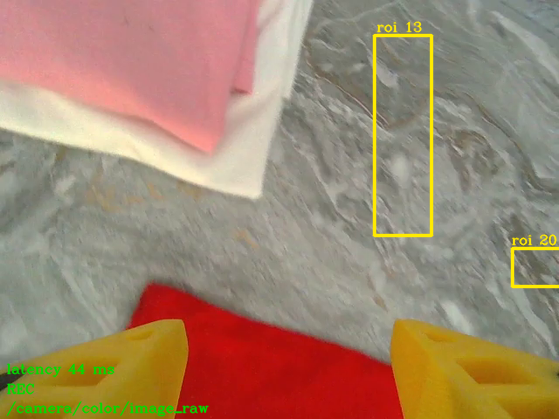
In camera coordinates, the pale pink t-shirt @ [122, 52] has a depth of 0.151 metres.
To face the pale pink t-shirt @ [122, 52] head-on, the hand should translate 0.074 metres to the left and 0.070 metres up.
